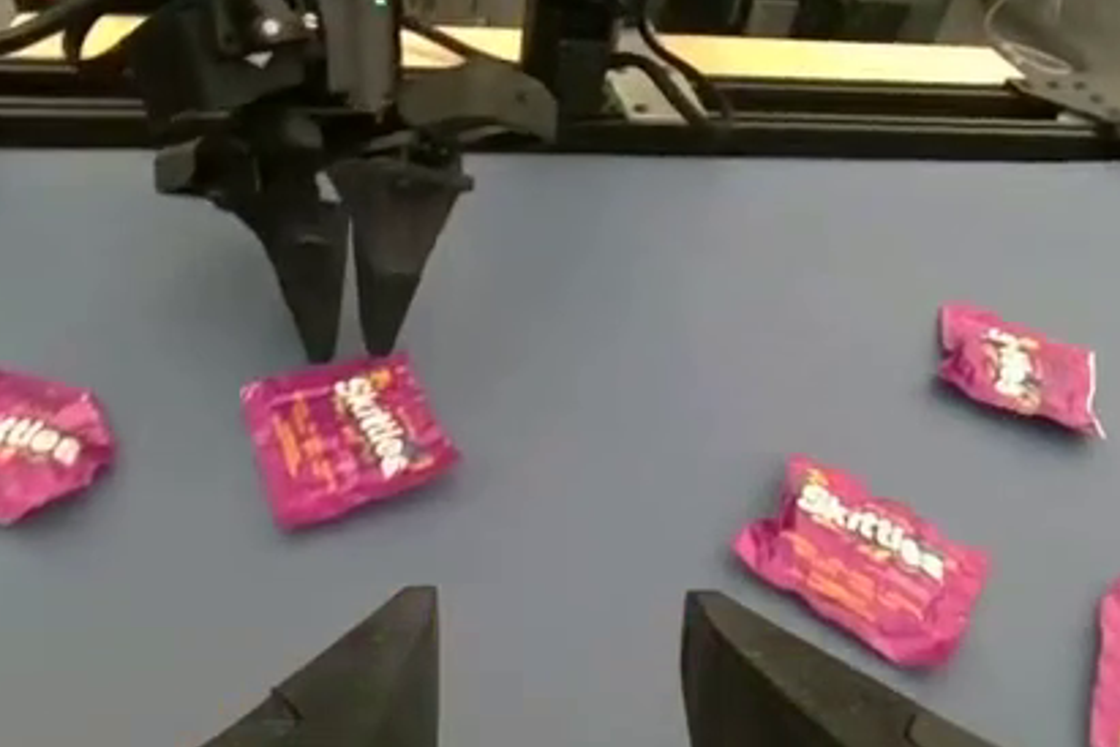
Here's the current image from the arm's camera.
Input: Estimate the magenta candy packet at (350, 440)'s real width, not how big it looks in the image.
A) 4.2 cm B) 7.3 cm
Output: B)
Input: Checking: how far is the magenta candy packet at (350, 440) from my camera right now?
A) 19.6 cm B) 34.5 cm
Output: B)
